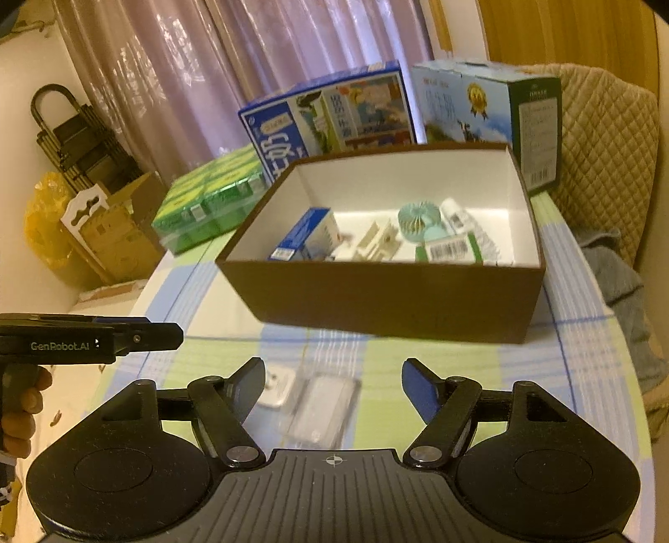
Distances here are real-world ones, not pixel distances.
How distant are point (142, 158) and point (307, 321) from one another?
1.88m

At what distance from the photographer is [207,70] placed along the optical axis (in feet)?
3.83

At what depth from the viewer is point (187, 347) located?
1.428 ft

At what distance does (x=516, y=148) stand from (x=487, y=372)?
31.5 cm

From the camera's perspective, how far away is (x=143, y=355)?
1.488 feet

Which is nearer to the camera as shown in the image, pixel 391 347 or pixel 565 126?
pixel 391 347

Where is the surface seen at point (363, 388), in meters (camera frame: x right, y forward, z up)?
(0.031, 0.317, -0.105)

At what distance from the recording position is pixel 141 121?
54.02 inches

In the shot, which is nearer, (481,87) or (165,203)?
(481,87)

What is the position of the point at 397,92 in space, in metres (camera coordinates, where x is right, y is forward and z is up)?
(0.095, 0.401, 0.297)

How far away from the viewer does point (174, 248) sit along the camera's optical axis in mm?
614

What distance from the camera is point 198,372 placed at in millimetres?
397

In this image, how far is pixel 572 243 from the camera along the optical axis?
0.35 meters

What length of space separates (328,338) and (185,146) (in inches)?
64.71

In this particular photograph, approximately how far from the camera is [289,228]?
48.3 cm

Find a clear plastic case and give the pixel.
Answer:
(322, 412)

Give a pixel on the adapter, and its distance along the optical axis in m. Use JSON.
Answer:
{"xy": [276, 389], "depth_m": 0.315}

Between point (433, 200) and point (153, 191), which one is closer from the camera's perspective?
point (433, 200)

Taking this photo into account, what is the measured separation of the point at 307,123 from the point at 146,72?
4.799 ft
